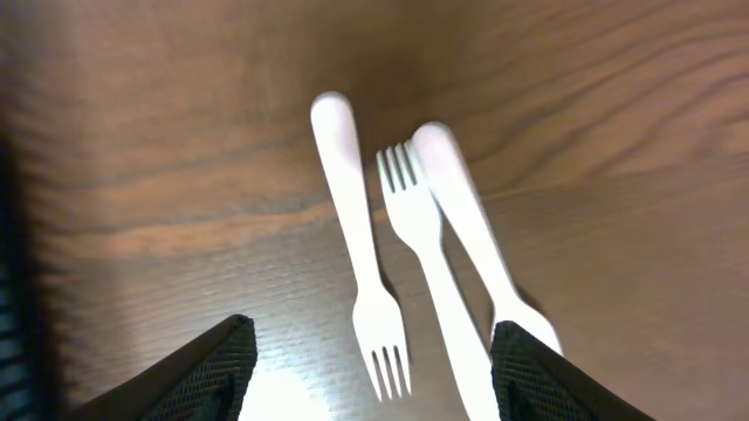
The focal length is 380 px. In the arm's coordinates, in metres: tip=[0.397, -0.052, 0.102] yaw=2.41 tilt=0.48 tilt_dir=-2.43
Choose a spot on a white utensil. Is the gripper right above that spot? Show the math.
White utensil: at (378, 319)
Spot straight below the gripper: (358, 283)
Error right in the image ≈ 0.011 m
Error up in the image ≈ -0.020 m
Image right, in the arm's axes = (cos(yaw), sin(yaw)) = (cos(2.41), sin(2.41)) = (-0.744, 0.668)
Image up, in the arm's axes = (-sin(yaw), cos(yaw)) = (-0.668, -0.744)
Move = error right × image right + error up × image up = 0.011 × (-0.744, 0.668) + (-0.020) × (-0.668, -0.744) = (0.005, 0.022) m
Goal = tip + move = (0.397, -0.052) + (0.005, 0.022) = (0.402, -0.030) m
Length of the move = √(0.005² + 0.022²) = 0.023 m
Lined up (within 0.02 m)? 0.023 ≥ 0.02, so no
